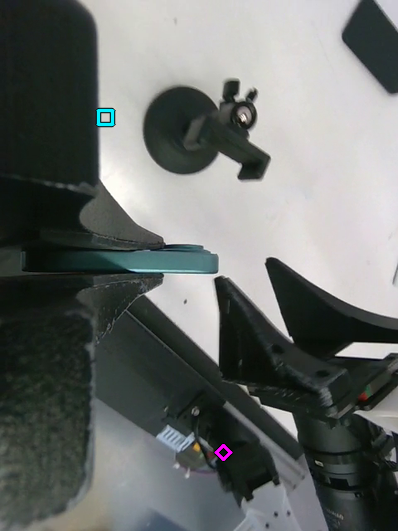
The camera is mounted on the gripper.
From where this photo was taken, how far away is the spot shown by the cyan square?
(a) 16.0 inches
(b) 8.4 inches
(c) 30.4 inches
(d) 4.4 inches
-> a
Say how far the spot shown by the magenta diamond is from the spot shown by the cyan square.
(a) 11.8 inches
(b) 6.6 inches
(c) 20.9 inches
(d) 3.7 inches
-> c
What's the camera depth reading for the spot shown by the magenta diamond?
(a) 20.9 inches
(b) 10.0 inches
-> a
